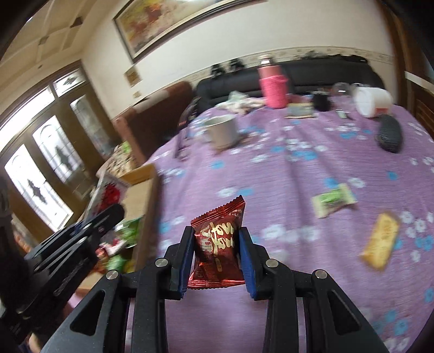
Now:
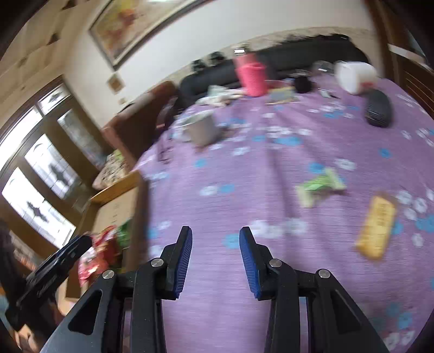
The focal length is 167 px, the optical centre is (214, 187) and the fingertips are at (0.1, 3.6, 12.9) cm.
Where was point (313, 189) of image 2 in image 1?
[327, 202]
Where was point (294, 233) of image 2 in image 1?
[308, 240]
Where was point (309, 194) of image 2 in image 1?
[323, 205]
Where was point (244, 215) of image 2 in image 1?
[262, 219]
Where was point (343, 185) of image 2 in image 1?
[354, 201]
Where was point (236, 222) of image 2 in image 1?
[255, 224]
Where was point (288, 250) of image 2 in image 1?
[301, 255]
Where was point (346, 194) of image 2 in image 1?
[356, 209]
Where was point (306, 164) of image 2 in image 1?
[321, 178]
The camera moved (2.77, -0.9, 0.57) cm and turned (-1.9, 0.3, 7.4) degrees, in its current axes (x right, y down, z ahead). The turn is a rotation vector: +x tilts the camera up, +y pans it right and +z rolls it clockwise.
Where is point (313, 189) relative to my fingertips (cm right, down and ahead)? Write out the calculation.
Match in image 1: (327, 202)
Lens distortion: too large to triangulate
Depth: about 16.9 cm
Right of the camera: about 11.5 cm
Down from the camera: about 0.3 cm
Offset = (right, down, depth) - fingertips = (11.5, 0.3, 16.9) - (0.1, 3.6, 12.9) = (11.4, -3.3, 4.0) cm
Between the fingers? no
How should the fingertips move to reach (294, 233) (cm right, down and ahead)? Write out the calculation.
Match in image 1: (308, 240)
Lens distortion: too large to triangulate
Depth: about 16.2 cm
Right of the camera: about 8.8 cm
Down from the camera: about 5.1 cm
Offset = (right, down, depth) - fingertips = (8.8, 5.1, 16.2) - (0.1, 3.6, 12.9) = (8.7, 1.5, 3.3) cm
Between the fingers? no
